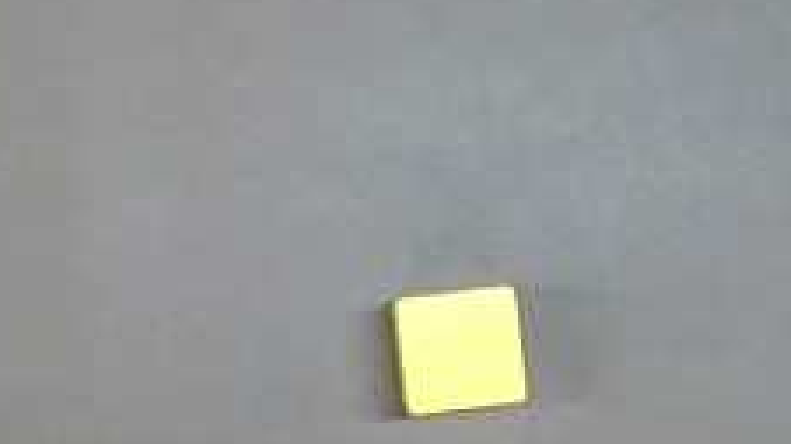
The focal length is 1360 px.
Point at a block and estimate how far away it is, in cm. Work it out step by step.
Position in the image: (456, 344)
Endpoints: (390, 359), (525, 342)
Size in pixels = √((525 − 390)² + (359 − 342)²) = 136 px
True size ≈ 5.7 cm
Depth = focal length × true size ÷ size in pixels = 1360 × 5.7 ÷ 136 = 57.0 cm
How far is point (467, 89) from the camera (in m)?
0.598
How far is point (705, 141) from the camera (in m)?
0.597
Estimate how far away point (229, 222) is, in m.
0.606
